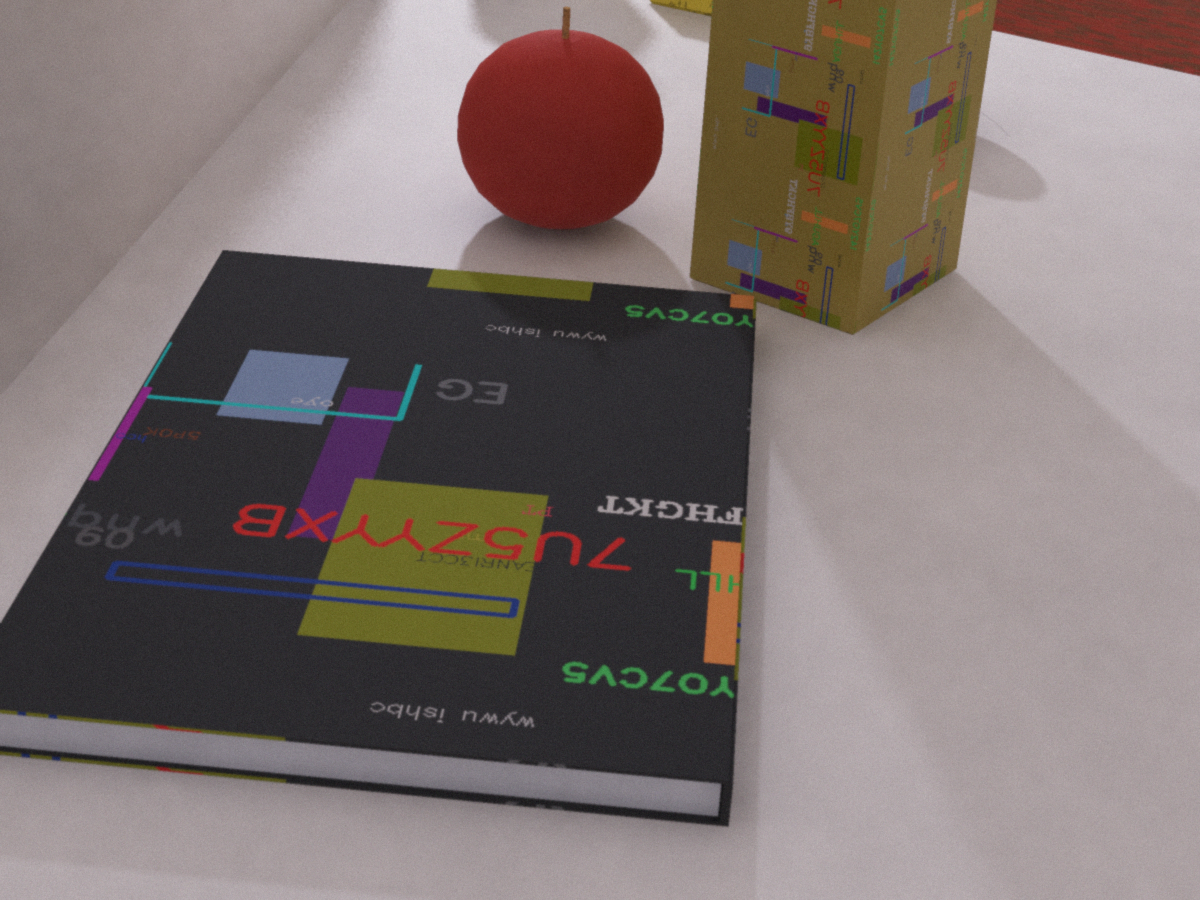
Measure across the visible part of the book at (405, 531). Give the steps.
Physical span: about 16.8 cm
Endpoints: (72, 503), (743, 561)
Span in the image = sqrt((743 - 72)^2 + (561 - 503)^2) = 674 px
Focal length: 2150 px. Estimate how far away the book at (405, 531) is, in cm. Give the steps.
Distance = focal length * physical span / span in the image = 2150 * 16.8 / 674 = 53.6 cm
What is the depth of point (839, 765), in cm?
48.1
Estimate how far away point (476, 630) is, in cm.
49.8
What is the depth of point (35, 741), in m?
0.467
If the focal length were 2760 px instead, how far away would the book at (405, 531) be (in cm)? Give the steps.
Distance = focal length * physical span / span in the image = 2760 * 16.8 / 674 = 68.8 cm
